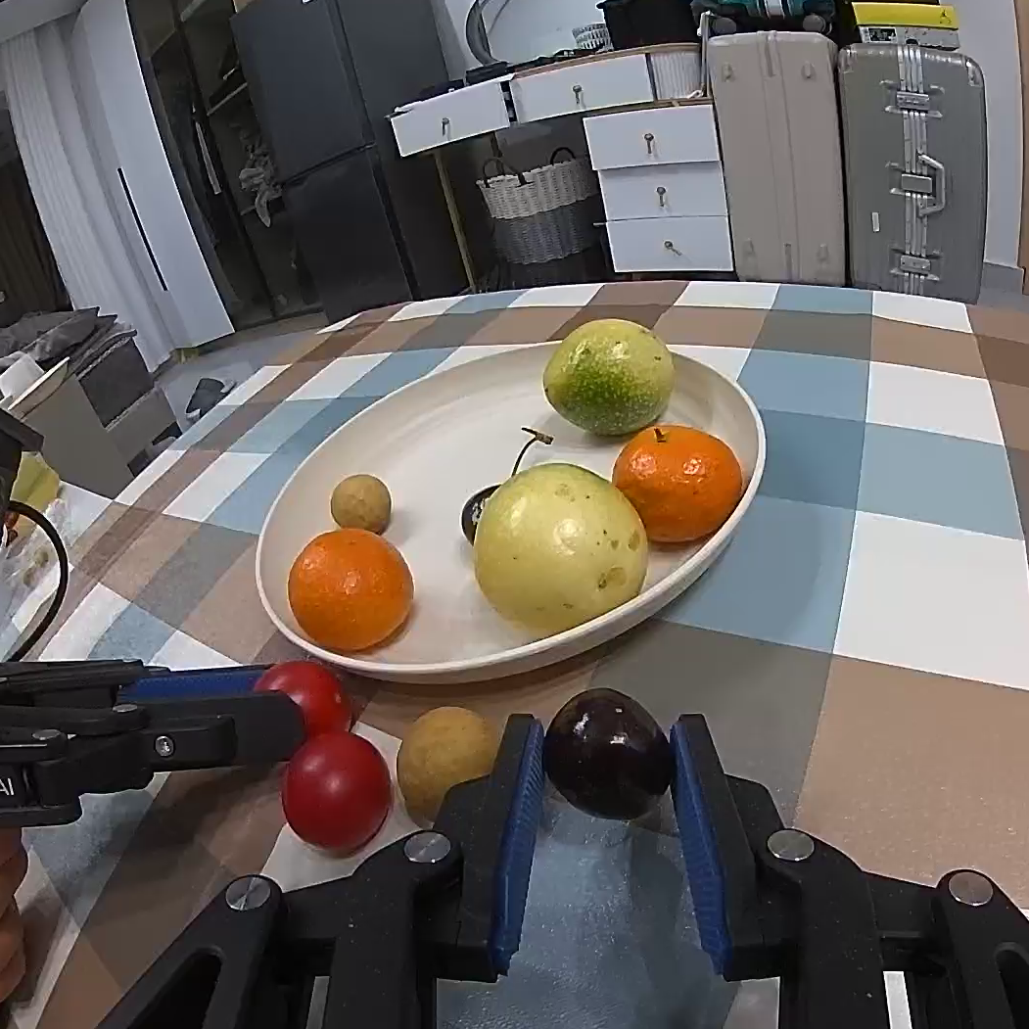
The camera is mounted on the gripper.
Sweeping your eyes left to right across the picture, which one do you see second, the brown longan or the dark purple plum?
The dark purple plum.
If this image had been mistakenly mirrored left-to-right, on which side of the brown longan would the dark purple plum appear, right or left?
Left.
